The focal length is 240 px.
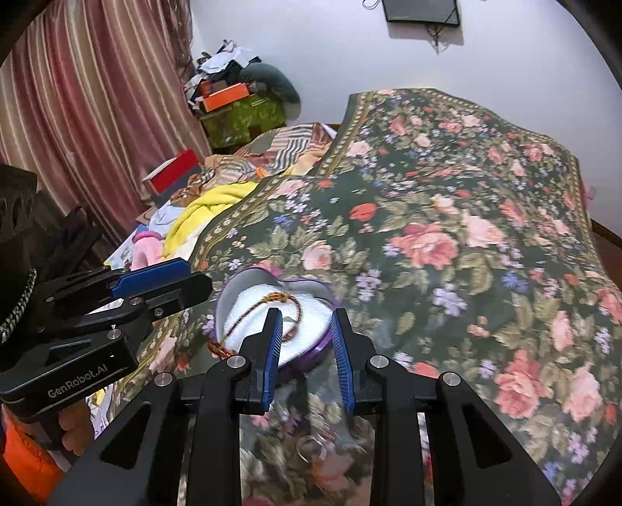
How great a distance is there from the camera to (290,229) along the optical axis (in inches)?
10.84

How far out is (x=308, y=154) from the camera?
0.592 metres

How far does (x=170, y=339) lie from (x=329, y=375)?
187 mm

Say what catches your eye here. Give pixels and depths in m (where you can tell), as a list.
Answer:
- floral bedspread (447, 233): 0.202 m
- purple heart-shaped tin (233, 282): 0.205 m
- brown beaded bracelet (268, 302)
- silver ring (311, 448)

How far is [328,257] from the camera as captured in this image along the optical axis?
0.235m

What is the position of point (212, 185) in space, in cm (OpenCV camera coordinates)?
(-31.0, -24.7, 76.1)

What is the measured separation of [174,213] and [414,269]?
719 millimetres

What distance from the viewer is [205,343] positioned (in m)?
0.197

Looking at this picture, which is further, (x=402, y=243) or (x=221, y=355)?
(x=402, y=243)

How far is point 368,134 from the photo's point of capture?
18.92 inches

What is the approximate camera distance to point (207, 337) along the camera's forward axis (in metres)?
0.200

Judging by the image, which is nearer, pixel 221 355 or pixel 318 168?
pixel 221 355

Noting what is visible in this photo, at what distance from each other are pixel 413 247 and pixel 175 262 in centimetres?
19.4

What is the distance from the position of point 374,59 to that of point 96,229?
6.164 ft

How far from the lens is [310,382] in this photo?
0.540ft

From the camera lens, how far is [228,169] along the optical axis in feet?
2.621

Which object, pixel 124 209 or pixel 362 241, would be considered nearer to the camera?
pixel 362 241

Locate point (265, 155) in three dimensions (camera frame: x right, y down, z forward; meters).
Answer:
(-0.159, -0.429, 0.941)
